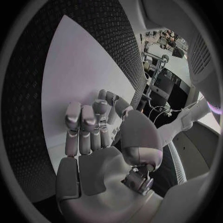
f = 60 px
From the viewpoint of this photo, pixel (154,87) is 90cm away.
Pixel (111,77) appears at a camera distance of 14cm.
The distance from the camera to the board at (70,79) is 8cm.
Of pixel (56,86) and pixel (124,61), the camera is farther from pixel (124,61).
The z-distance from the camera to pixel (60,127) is 9cm.
